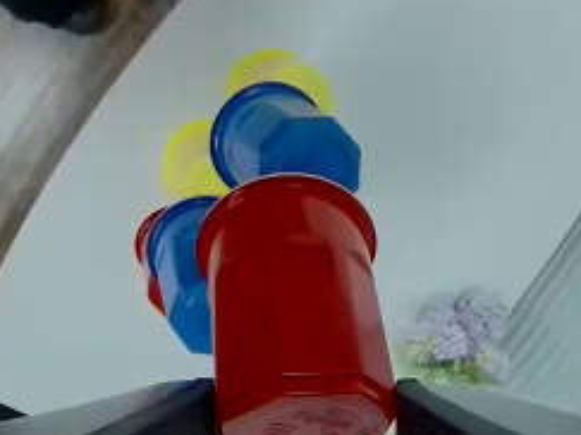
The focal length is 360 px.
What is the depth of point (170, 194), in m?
0.284
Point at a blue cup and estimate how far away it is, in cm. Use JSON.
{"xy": [173, 237], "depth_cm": 18.9}
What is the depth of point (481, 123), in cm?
37.6
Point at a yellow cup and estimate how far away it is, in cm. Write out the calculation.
Position in the image: (264, 68)
Edges: (235, 68), (328, 86)
Size in the image = sqrt((328 - 235)**2 + (86 - 68)**2) = 95 px
Real size ~ 7.8 cm
Distance = focal length * real size / size in the image = 360 * 7.8 / 95 = 29.6 cm
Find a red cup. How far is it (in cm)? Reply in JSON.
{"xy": [285, 249], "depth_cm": 11.4}
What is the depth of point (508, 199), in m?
0.433
